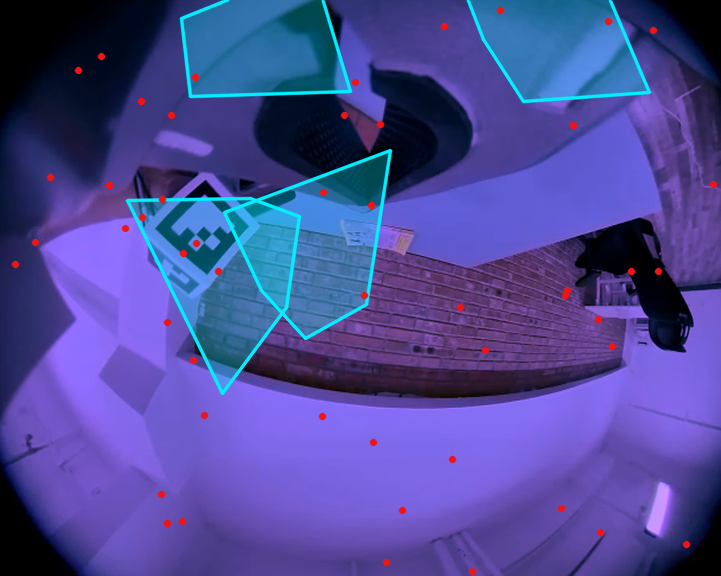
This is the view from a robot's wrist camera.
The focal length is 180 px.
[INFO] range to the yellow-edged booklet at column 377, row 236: 66.5 cm
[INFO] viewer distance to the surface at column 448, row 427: 63.2 cm
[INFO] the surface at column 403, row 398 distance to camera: 70.3 cm
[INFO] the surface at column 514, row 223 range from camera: 37.8 cm
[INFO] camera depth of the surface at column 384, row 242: 70.3 cm
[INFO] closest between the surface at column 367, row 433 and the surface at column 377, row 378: The surface at column 367, row 433
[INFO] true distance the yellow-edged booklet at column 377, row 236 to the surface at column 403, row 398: 70.0 cm
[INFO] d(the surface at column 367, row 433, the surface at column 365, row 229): 79.5 cm
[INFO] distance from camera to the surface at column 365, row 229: 62.4 cm
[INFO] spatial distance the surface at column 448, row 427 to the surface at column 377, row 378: 40.4 cm
